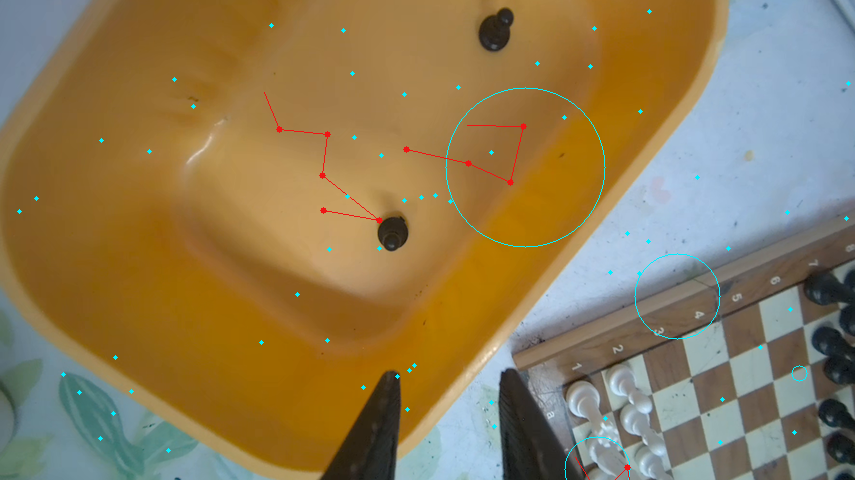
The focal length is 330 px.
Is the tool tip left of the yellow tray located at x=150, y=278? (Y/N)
N
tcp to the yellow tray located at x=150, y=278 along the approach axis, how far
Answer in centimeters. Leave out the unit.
5.1
